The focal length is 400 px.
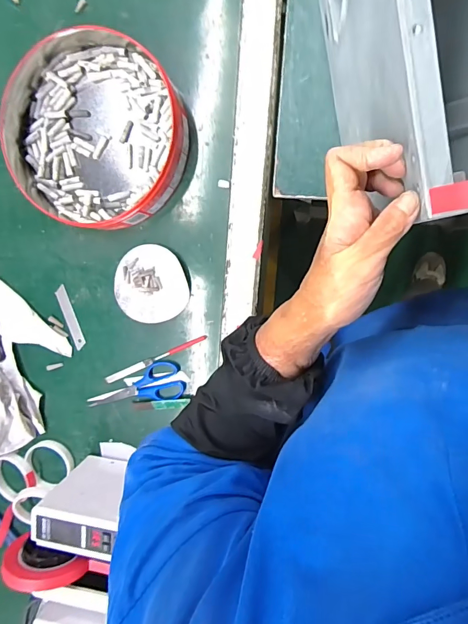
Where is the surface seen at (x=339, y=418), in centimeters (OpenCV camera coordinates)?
(7.1, 7.2, 26.9)

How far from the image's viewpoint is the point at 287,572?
0.703 ft

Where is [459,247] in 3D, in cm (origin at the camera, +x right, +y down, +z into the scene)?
(63.8, -18.2, 112.9)

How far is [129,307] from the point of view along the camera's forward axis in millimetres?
599

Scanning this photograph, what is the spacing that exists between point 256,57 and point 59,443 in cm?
64.3

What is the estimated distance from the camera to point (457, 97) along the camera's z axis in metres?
0.498

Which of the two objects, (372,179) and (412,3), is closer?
(412,3)

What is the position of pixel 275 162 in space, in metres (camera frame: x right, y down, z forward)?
(0.056, -0.203, 0.545)

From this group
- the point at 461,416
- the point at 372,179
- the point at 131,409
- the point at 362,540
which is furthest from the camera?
the point at 131,409

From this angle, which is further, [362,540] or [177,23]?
[177,23]

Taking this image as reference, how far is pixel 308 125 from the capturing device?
534mm

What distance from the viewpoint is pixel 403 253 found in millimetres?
1156

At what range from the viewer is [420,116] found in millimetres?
238

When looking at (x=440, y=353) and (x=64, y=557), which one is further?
(x=64, y=557)

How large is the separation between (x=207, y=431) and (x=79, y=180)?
43.8 cm

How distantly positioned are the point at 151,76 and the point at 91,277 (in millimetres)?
297

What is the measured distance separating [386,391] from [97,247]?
0.478 meters

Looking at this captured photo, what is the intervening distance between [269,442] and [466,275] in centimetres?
105.5

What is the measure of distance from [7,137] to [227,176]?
319 mm

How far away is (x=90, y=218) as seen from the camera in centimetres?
58.4

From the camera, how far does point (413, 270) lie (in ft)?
3.872

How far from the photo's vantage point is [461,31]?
0.481 metres

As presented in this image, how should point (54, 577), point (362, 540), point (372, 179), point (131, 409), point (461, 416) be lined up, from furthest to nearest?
point (131, 409) > point (54, 577) > point (372, 179) > point (461, 416) > point (362, 540)
